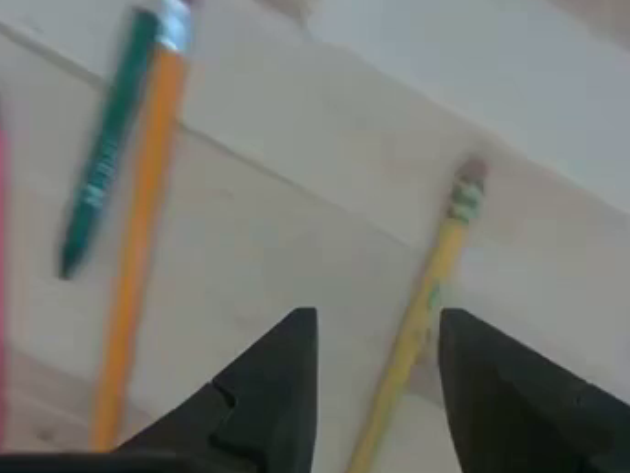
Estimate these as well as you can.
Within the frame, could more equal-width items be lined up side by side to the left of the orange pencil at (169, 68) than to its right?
No
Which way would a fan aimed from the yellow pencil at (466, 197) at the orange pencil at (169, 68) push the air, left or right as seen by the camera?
Left
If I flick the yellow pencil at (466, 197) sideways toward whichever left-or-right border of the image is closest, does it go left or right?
Right
